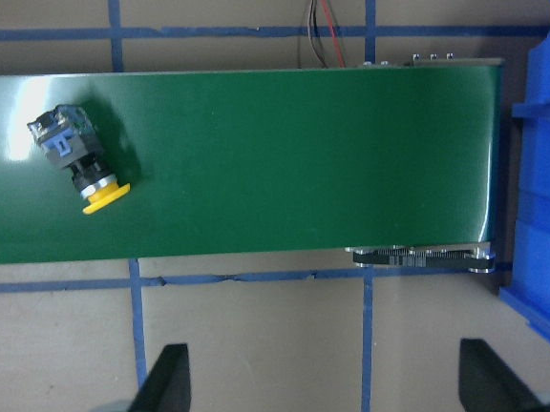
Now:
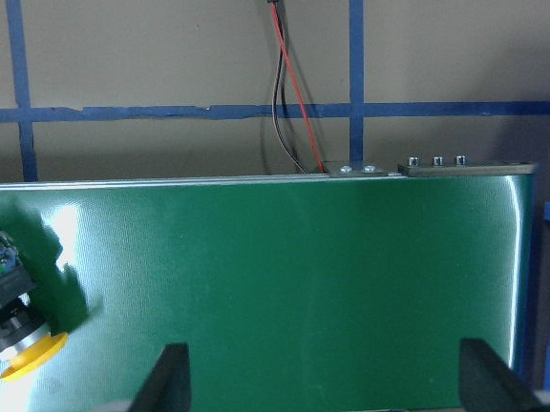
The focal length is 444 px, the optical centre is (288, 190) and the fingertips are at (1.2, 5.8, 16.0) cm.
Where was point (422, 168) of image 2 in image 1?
[422, 60]
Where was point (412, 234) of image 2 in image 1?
[413, 110]
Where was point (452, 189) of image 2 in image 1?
[442, 77]
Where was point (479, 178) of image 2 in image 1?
[463, 68]
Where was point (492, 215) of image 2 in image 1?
[472, 96]
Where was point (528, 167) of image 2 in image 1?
[498, 60]
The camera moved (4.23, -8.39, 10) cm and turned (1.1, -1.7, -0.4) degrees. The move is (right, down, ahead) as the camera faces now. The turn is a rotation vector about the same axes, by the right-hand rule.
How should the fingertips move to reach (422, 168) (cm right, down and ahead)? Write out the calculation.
Match in image 1: (422, 60)
Lens distortion: small
Without the rotation = (422, 60) rotated by (-1.1, 1.7, 0.4) degrees = (437, 69)
Disparity in y = 69 - 168 = -99 px
Pixels from centre = 69 - 190 = -121 px
Depth = (focal length * move down - pixels from centre * move ahead) / disparity = (444 * (-8.39) - (-121) * 10) / (-99) = (-3725.16 - (-1210)) / (-99) = -2515.16 / (-99) = 25.4 cm
Right of the camera = (x - centre x) * depth / focal length = (422 - 288) * 25.4 / 444 = 7.7 cm
Down from the camera = (y - centre y) * depth / focal length = (168 - 190) * 25.4 / 444 = -1.3 cm
Offset = (right, down, depth) - fingertips = (7.7, -1.3, 25.4) - (1.2, 5.8, 16.0) = (6.5, -7.1, 9.4) cm
Would the fingertips close on that exact spot? no
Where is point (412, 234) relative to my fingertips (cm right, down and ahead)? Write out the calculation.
Match in image 1: (413, 110)
Lens distortion: small
Without the rotation = (413, 110) rotated by (-1.1, 1.7, 0.4) degrees = (427, 119)
Disparity in y = 119 - 234 = -115 px
Pixels from centre = 119 - 190 = -71 px
Depth = (focal length * move down - pixels from centre * move ahead) / disparity = (444 * (-8.39) - (-71) * 10) / (-115) = (-3725.16 - (-710)) / (-115) = -3015.16 / (-115) = 26.2 cm
Right of the camera = (x - centre x) * depth / focal length = (412 - 288) * 26.2 / 444 = 7.3 cm
Down from the camera = (y - centre y) * depth / focal length = (234 - 190) * 26.2 / 444 = 2.6 cm
Offset = (right, down, depth) - fingertips = (7.3, 2.6, 26.2) - (1.2, 5.8, 16.0) = (6.1, -3.2, 10.2) cm
Would the fingertips close on that exact spot? no
